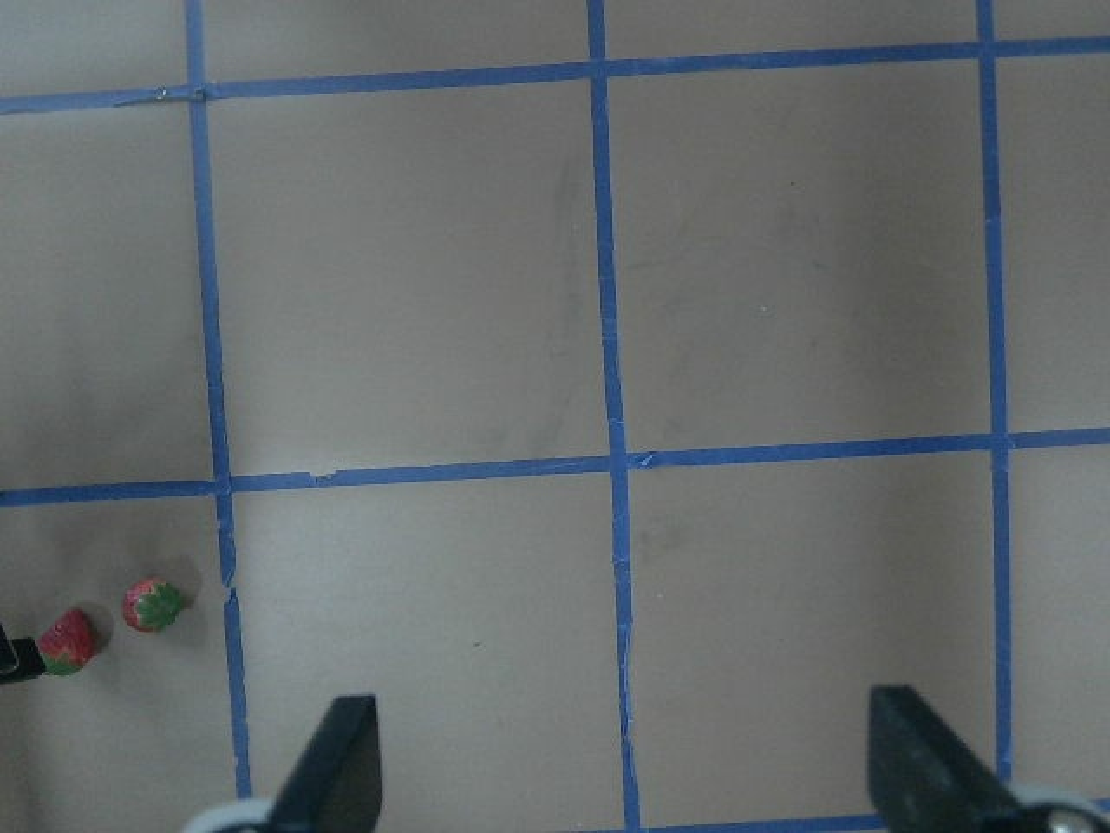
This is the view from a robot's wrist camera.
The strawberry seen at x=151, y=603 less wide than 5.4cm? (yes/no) Yes.
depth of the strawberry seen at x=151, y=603 ~47.0cm.
